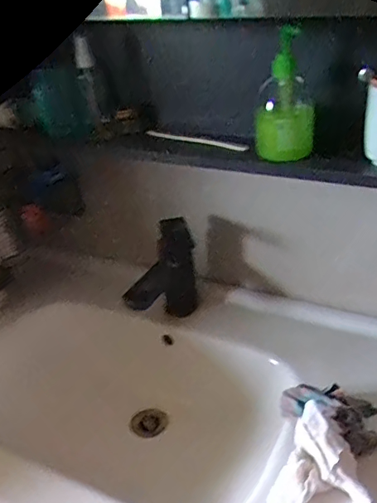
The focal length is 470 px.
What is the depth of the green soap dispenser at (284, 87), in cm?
56.9
